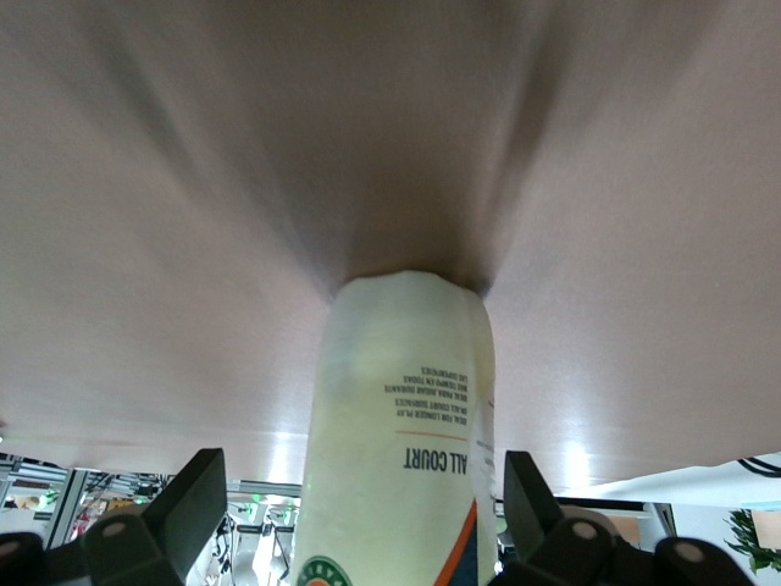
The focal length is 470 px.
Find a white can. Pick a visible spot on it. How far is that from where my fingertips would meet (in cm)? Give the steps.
Where the fingertips would meet: at (364, 477), depth ≈ 16.4 cm
White can: at (397, 499), depth ≈ 14.4 cm
Ahead = object depth - fingertip depth = 14.4 - 16.4 = -2.0 cm
Right of the fingertips ≈ 1.1 cm
Down from the fingertips ≈ -0.1 cm
Straight-line distance = √(ahead² + right² + down²) = √((-2.0)² + 1.1² + (-0.1)²) = 2.3 cm
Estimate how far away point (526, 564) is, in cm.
8.6
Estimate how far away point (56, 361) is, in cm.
33.9
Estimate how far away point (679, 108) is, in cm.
11.3
